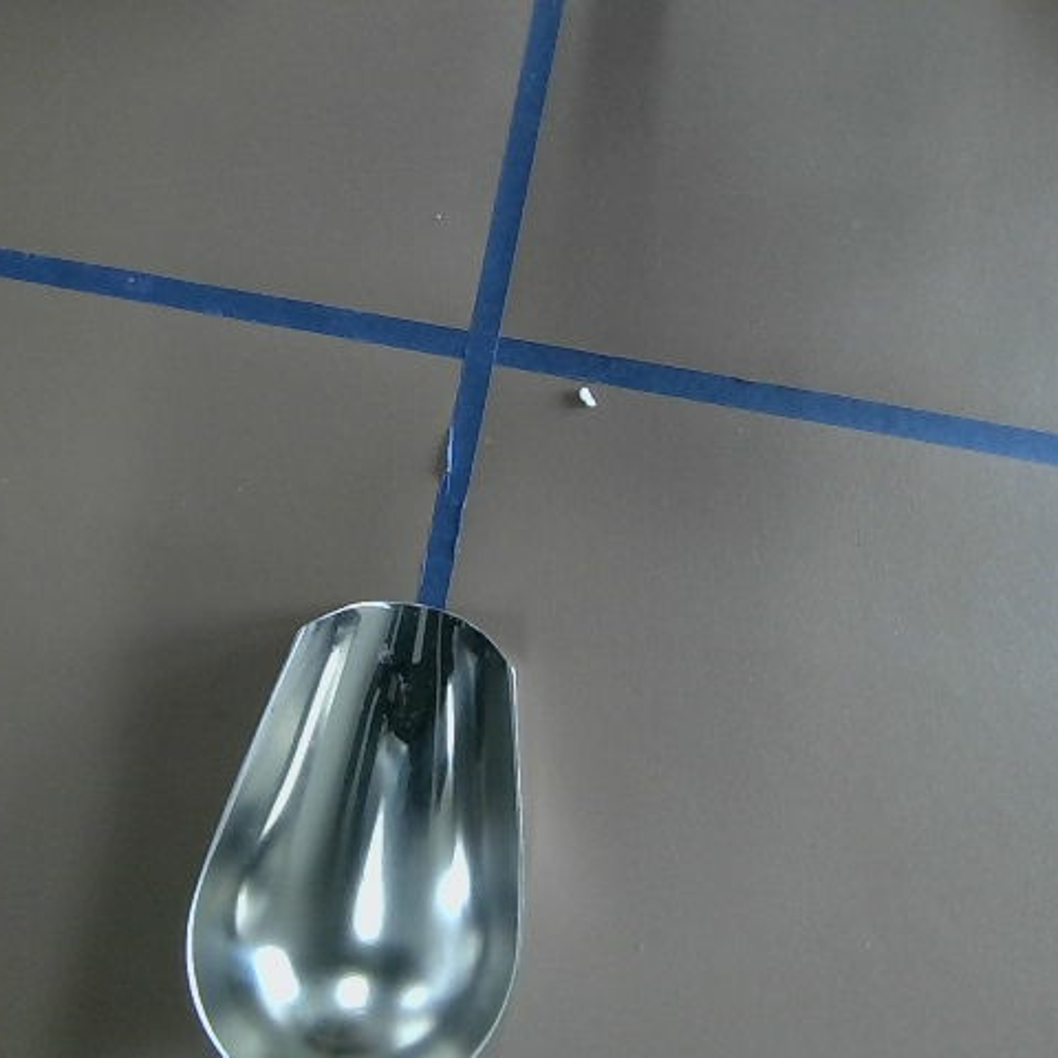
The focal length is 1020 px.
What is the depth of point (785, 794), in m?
0.334
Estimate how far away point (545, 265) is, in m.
0.345
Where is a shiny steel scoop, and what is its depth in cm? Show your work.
Position in the image: (358, 902)
Edges: (217, 829), (519, 829)
Apparent size = 519 - 217 = 302 px
Actual size: about 9.3 cm
Depth = focal length * actual size / apparent size = 1020 * 9.3 / 302 = 31.4 cm
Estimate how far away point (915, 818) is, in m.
0.332
